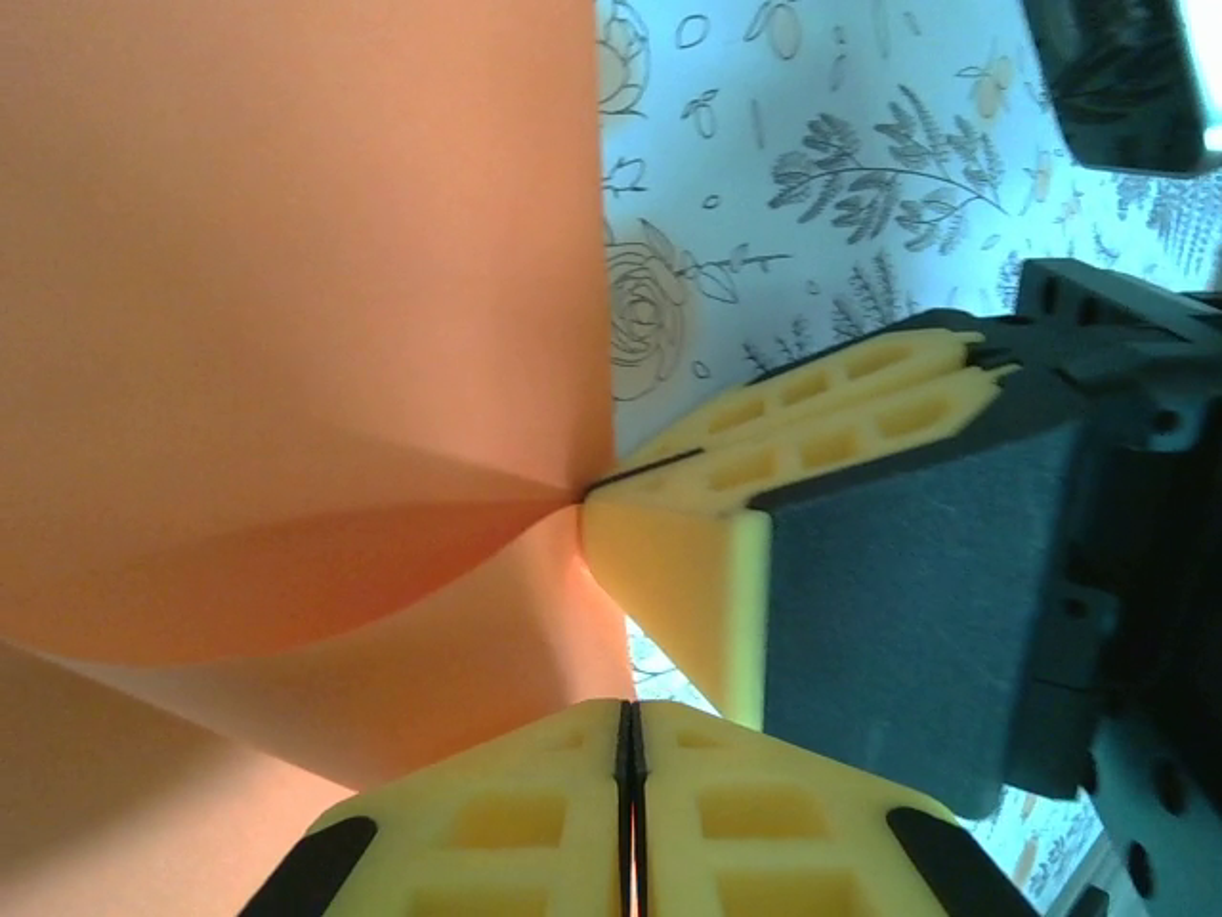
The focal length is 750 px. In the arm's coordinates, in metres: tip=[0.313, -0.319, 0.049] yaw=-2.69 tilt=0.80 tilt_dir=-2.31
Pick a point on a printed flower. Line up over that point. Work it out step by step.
Printed flower: at (621, 37)
Going straight down, the gripper lands at: (506, 662)
Offset right in the image ≈ 0.027 m
Offset up in the image ≈ 0.094 m
Image right, in the arm's axes = (cos(yaw), sin(yaw)) = (cos(-2.69), sin(-2.69)) = (-0.900, -0.436)
Image up, in the arm's axes = (-sin(yaw), cos(yaw)) = (0.436, -0.900)
Move = offset right × image right + offset up × image up = 0.027 × (-0.900, -0.436) + 0.094 × (0.436, -0.900) = (0.017, -0.096) m
New position = tip + move = (0.313, -0.319) + (0.017, -0.096) = (0.330, -0.415) m
Distance to move = √(0.017² + (-0.096)²) = 0.097 m
Lined up to begin with (within 0.02 m)? 0.097 ≥ 0.02, so no
